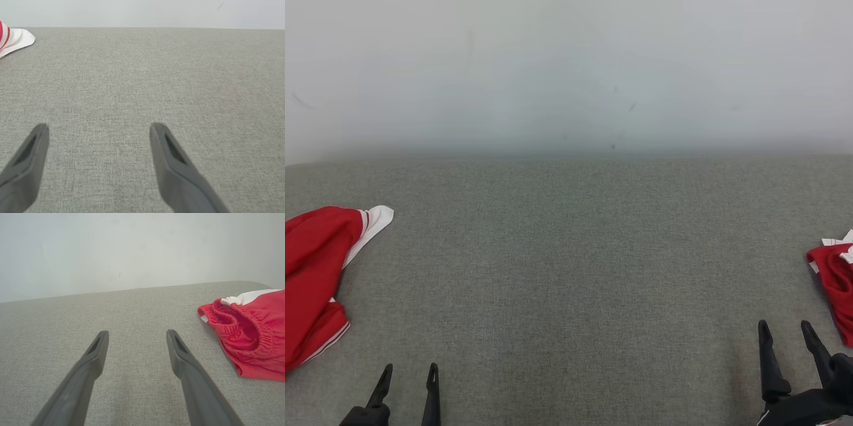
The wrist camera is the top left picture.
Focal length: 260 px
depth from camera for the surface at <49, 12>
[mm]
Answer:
522 mm
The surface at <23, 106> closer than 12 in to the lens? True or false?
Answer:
true
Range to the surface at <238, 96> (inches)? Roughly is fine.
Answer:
10 in
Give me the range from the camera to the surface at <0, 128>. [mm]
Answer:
189 mm
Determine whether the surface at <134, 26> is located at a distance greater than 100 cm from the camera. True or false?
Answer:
false
